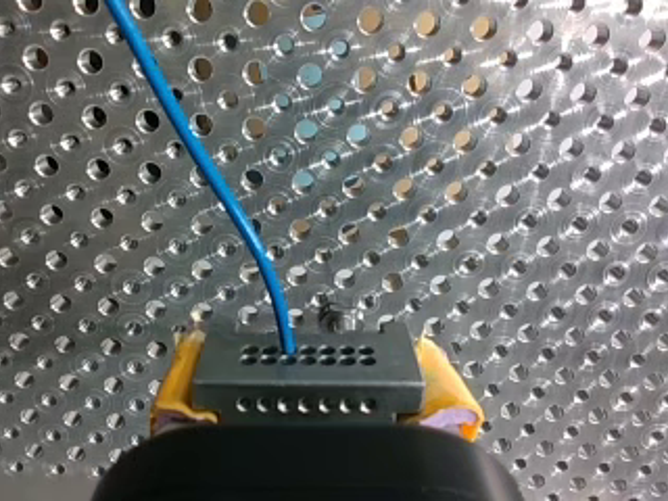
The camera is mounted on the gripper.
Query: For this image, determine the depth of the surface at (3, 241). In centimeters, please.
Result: It's about 25.4 centimeters away.
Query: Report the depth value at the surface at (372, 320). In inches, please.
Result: 10.8 inches from the camera.
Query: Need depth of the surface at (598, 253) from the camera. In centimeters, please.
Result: Maybe 26.7 centimeters.
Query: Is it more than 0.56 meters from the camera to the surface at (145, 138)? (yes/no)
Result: No.
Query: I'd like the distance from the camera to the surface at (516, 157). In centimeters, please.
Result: 24.8 centimeters from the camera.
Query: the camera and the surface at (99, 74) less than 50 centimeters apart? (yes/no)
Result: Yes.
